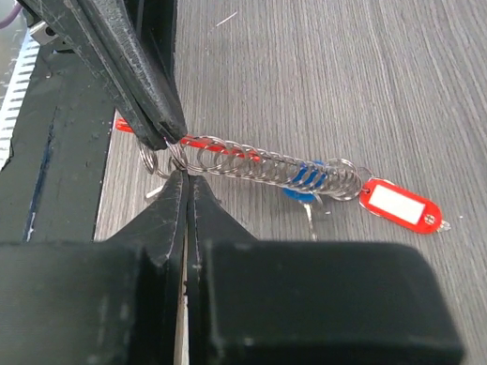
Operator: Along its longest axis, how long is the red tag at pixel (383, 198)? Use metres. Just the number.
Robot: 0.051
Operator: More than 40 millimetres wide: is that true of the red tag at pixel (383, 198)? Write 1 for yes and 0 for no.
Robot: 0
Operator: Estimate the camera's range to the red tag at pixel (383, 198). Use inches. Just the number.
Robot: 8.7
